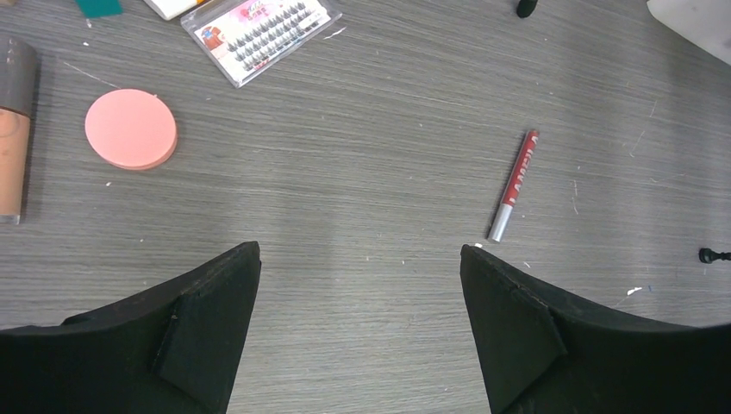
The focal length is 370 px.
Q1. A horizontal scan of the image sees the grey cap at pixel (x=19, y=59) before the pink round compact. At which edge, right or left, does the scan finish? Format: JSON
A1. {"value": "right"}

Q2. If the image were mirrored left-to-right, which side would the grey cap at pixel (x=19, y=59) be on relative to the pink round compact, right or left? Format: JSON
A2. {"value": "right"}

